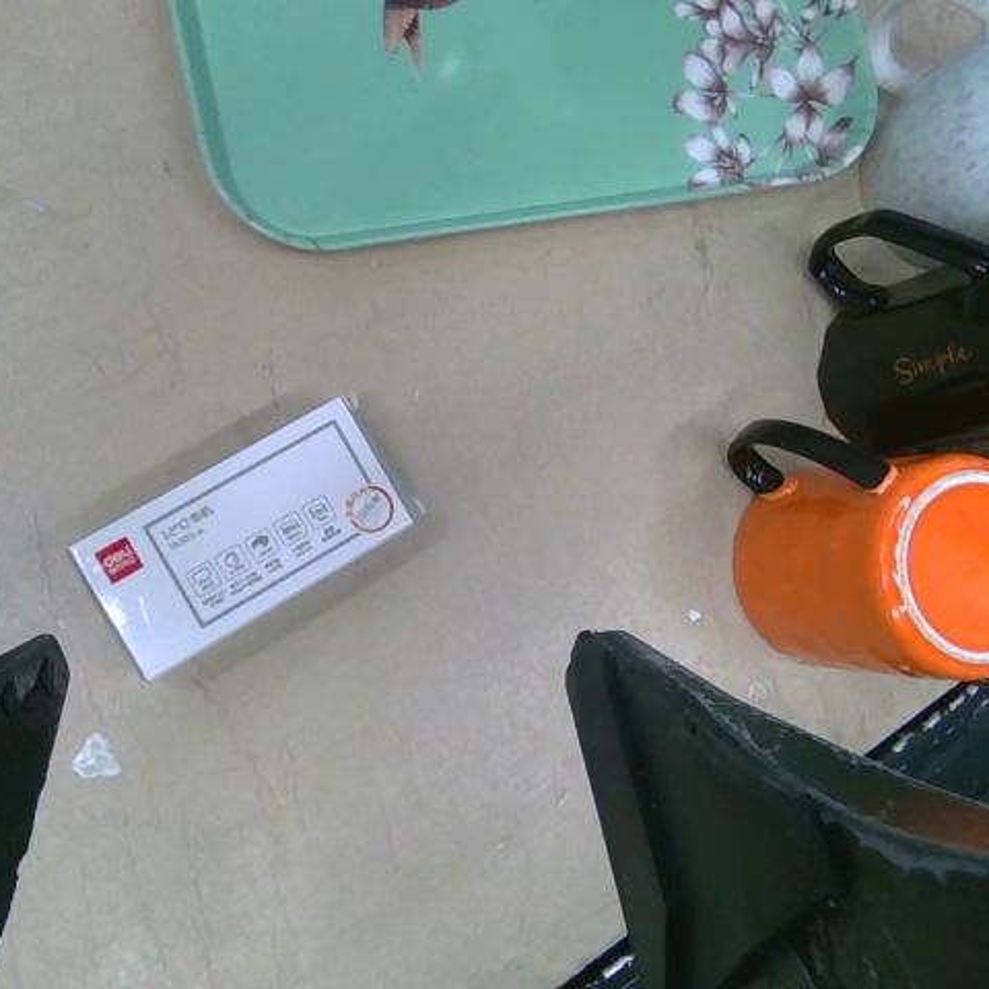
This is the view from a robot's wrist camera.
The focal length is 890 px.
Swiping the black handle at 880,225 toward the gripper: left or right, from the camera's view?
left
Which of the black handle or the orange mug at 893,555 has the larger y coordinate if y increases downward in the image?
the orange mug
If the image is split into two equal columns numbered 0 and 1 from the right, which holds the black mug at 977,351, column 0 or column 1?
column 0
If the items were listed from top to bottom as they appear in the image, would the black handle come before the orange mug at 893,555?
yes
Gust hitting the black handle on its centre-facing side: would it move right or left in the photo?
right
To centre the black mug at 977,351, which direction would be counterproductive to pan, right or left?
left
